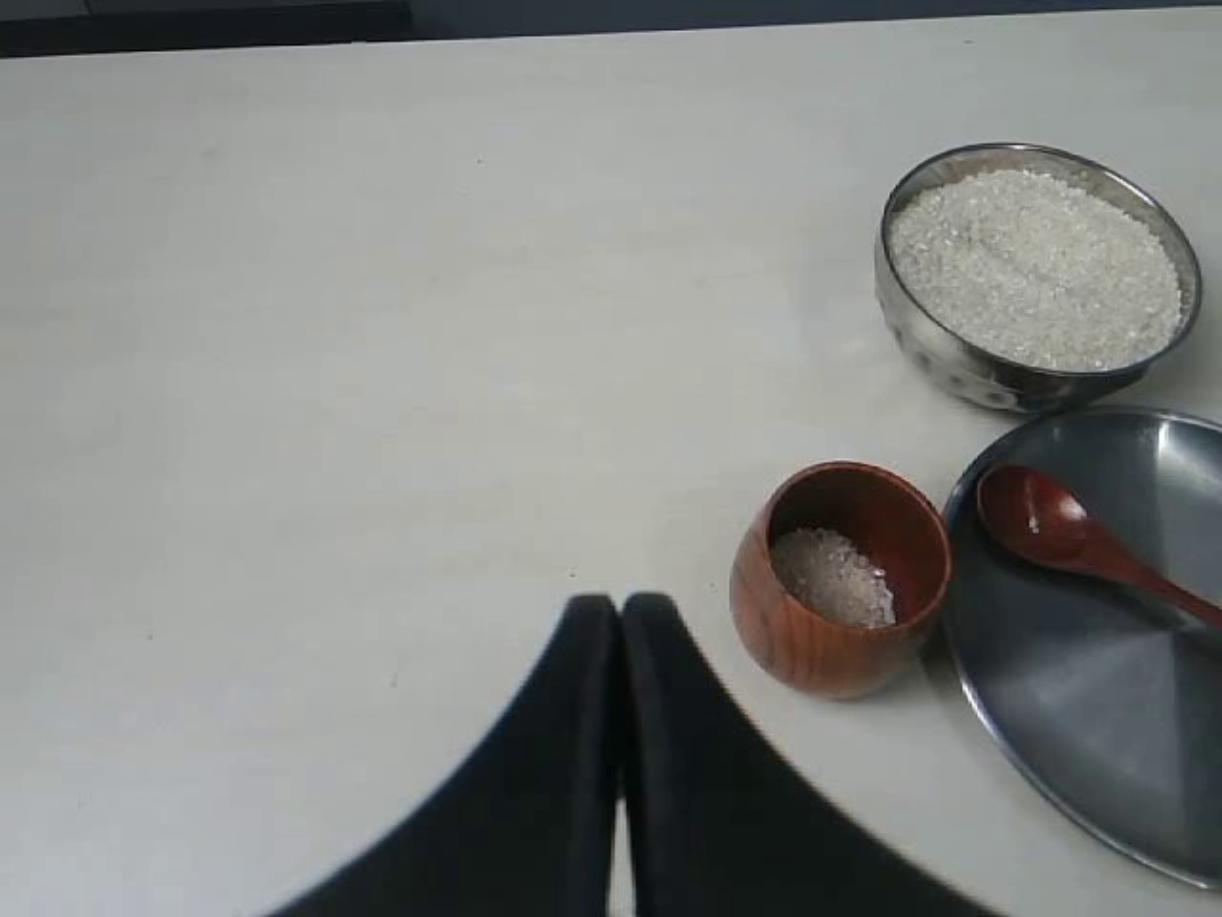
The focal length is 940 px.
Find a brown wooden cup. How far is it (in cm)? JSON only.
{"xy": [825, 658], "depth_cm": 32.6}
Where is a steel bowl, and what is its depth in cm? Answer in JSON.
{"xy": [990, 381], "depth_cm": 40.3}
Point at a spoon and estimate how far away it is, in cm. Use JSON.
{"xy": [1033, 516], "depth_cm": 41.2}
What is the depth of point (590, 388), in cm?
45.6
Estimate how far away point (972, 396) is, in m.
0.425
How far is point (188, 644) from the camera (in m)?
0.382
